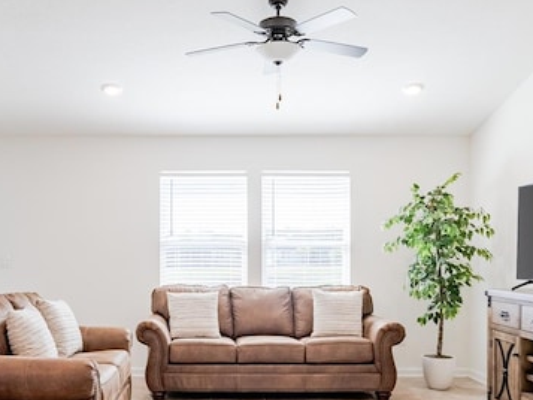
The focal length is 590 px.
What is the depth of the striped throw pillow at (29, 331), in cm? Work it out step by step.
Endpoints: (7, 336), (53, 336)
Real span ≈ 27.2 cm
Span in pixels = 53 − 7 = 46 px
Distance from the camera = focal length × real span ÷ span in pixels = 590 × 27.2 ÷ 46 = 348.9 cm
